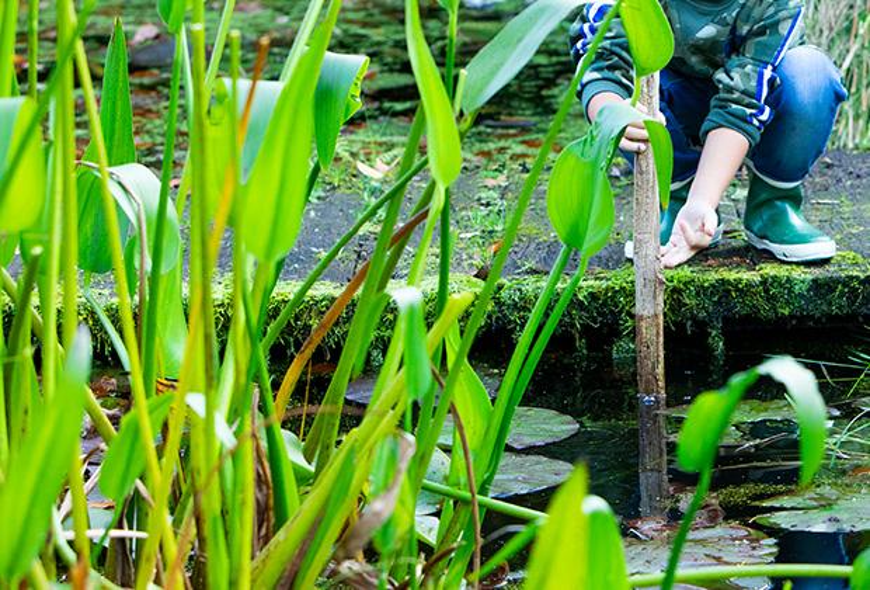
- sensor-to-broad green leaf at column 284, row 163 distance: 2.5 m
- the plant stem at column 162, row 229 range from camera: 2.7 m
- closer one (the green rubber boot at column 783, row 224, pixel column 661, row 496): pixel column 661, row 496
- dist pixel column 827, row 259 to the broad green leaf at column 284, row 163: 1.9 m
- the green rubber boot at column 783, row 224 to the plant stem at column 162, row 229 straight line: 1.8 m
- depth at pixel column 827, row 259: 4.2 m
